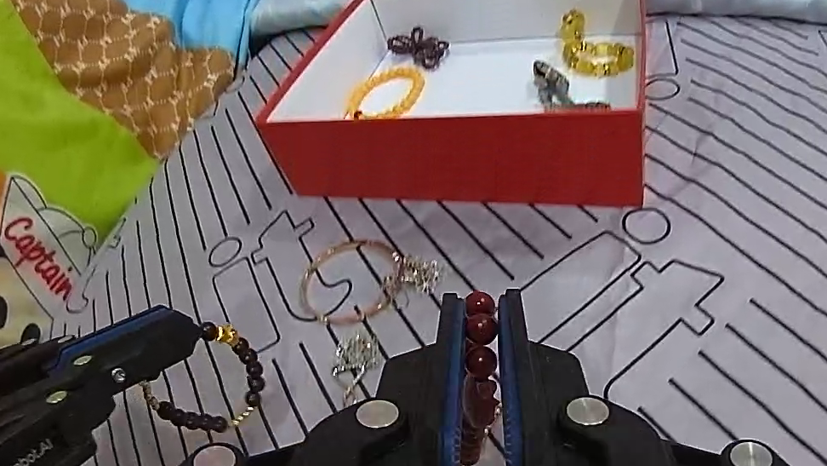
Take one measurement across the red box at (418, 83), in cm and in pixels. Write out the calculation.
Real span: about 25.0 cm
Edges: (281, 83), (644, 83)
Span in pixels = 644 - 281 = 363 px
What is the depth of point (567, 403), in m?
0.077
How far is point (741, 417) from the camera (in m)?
0.186
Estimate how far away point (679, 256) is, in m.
0.248
